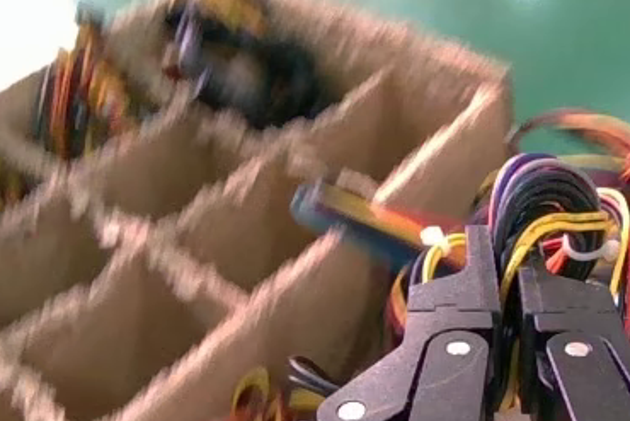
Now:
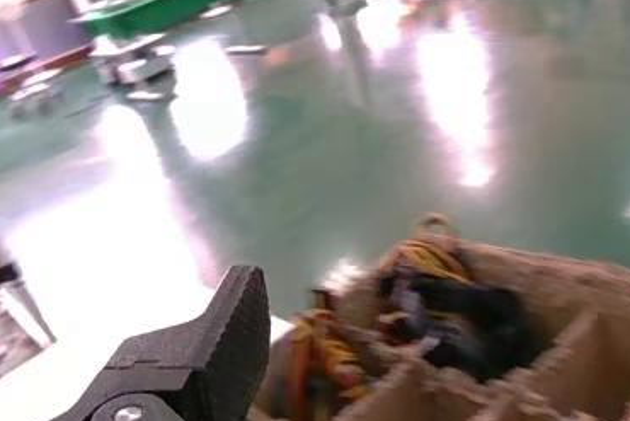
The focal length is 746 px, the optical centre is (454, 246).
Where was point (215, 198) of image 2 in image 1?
out of view
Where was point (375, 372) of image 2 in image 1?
[146, 106]
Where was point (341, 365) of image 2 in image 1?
[110, 94]
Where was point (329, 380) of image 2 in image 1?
[95, 107]
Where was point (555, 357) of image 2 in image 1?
[339, 112]
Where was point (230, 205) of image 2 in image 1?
out of view
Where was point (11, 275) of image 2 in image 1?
out of view
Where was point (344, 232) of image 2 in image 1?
out of view
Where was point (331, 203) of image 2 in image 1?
out of view
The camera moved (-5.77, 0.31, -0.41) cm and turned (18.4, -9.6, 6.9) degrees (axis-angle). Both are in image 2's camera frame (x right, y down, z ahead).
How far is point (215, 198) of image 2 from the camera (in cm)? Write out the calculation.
Same point in image 1: out of view, so can't triangulate
Depth ≈ 323.6 cm
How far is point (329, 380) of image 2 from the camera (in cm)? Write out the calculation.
Same point in image 1: (95, 107)
Lens distortion: small
Corrected for the turn = (95, 107) rotated by (-18.4, 9.6, -6.9) degrees = (240, 384)
Parallax in x = 240 − 329 = -89 px
Pixels from centre = 240 − 454 = -214 px
Depth = (focal length × move right − pixels from centre × move ahead) ÷ parallax = (746 × (-5.77) − (-214) × (-0.41)) ÷ (-89) = (-4304.42 − 87.74) ÷ (-89) = -4392.16 ÷ (-89) = 49.4 cm
